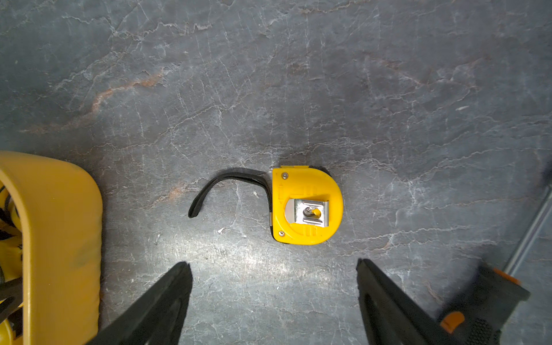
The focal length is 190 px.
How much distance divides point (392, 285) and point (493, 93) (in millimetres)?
170

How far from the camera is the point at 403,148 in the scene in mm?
158

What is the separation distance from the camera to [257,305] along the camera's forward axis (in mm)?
188

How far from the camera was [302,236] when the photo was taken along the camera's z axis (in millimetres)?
152

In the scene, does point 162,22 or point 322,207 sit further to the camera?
point 162,22

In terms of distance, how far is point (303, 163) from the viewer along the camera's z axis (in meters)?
0.170

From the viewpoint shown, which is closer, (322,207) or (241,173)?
(322,207)

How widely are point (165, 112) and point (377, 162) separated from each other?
19.6 centimetres

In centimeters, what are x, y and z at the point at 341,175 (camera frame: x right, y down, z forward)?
(6.0, 0.5, 16.7)

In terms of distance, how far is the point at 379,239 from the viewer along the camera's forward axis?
0.549 ft

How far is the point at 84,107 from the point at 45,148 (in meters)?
0.065

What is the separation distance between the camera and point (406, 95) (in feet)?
0.508

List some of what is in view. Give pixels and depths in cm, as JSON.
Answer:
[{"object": "loose tape measure", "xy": [308, 205], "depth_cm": 14.8}]

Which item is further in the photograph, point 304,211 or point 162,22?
point 162,22

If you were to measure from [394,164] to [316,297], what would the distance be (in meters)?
0.130

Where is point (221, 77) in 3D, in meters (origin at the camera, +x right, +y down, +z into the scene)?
(-0.045, -0.076, 0.173)

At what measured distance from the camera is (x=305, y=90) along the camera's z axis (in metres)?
0.165

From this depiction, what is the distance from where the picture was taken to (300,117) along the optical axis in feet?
0.548
